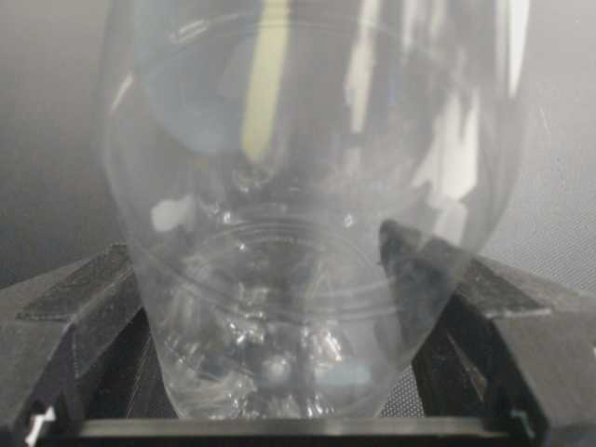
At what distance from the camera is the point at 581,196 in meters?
0.221

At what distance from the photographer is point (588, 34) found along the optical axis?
26.6 centimetres

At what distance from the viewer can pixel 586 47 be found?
26.2 centimetres

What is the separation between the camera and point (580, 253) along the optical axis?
0.684ft

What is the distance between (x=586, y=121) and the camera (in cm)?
23.9

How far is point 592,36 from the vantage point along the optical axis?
26.5 centimetres
